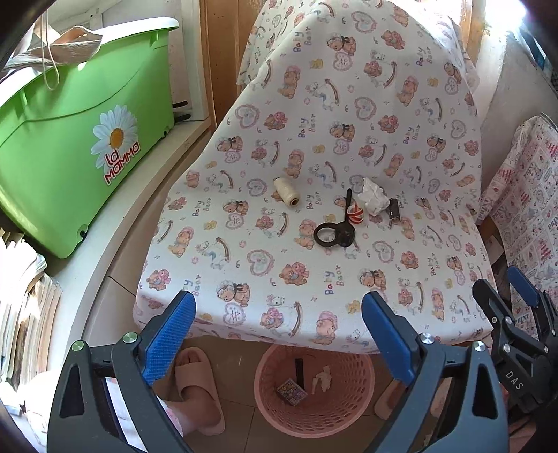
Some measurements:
Query: How much distance separates the camera from the spot at x=114, y=246? (Unit: mm) A rough figure will do. Write numbers in words.
Result: two hundred forty-nine millimetres
Query: I want to know how far the spot at x=234, y=137 is from the camera. (Unit: mm) A rough figure will do. Write numbers in words.
Result: two hundred seventy millimetres
Query: What is the depth value of the spot at x=245, y=110? (Unit: mm) A rough figure will do. Write numbers in words.
Result: two hundred forty-three millimetres
Query: Could you estimate how far the spot at x=193, y=384 is from the camera? (Unit: mm) A rough figure will do. Write numbers in words.
Result: four hundred twelve millimetres
Query: Can you tell if the spot at x=396, y=195 is more than 600 millimetres away from the camera?
Result: no
Query: The spot at x=242, y=50 nearer to the lens than the spot at x=359, y=341?
Result: no
Query: What is the distance between the spot at x=234, y=137 and the spot at x=242, y=50, measured point to point? (Unit: mm) A rough figure will do. Write numbers in words.
Result: four hundred thirty-two millimetres
